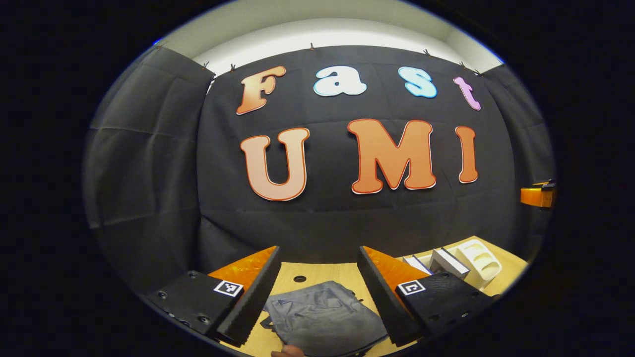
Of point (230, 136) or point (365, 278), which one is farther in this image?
point (230, 136)

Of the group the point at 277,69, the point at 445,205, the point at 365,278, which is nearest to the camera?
the point at 365,278

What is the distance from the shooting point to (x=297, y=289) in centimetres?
50.6

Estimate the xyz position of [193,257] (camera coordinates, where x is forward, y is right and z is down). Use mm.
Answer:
(577, -678, 468)

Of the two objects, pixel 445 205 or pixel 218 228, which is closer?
pixel 445 205

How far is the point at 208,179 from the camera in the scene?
0.71 metres

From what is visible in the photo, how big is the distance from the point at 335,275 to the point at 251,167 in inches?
26.55

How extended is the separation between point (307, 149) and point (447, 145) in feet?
2.03

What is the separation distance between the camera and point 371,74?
0.57 m

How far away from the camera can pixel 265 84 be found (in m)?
0.67

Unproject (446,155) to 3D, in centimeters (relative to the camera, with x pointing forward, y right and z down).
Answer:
(50.0, 55.1, -12.7)

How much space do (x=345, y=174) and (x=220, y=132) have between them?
686mm

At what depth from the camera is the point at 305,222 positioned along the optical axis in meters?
0.64

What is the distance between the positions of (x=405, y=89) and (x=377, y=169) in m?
0.48

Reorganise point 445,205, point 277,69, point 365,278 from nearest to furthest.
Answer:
point 365,278
point 445,205
point 277,69

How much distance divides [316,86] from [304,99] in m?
0.11

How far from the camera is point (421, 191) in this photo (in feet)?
1.78

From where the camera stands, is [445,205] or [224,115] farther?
[224,115]

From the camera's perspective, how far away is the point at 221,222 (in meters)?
0.70

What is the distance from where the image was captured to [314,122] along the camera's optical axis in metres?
0.62

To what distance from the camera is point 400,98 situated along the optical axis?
1.785 ft

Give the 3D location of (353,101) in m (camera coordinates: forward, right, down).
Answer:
(0.588, 0.161, -0.392)

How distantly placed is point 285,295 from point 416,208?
641 millimetres
